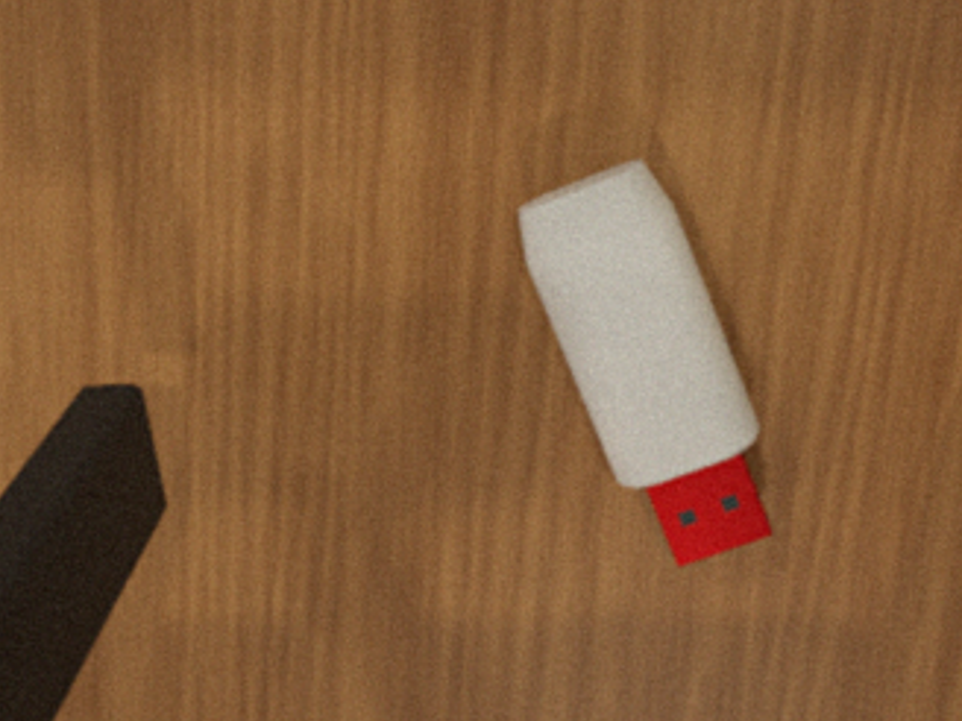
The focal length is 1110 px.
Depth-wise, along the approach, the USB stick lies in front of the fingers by 6 mm.
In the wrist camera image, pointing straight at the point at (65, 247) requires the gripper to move up.
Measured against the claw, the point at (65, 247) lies left.
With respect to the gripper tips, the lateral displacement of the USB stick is 7 mm right.
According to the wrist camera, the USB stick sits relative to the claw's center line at 7 mm up.
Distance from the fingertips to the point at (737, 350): 23 mm.
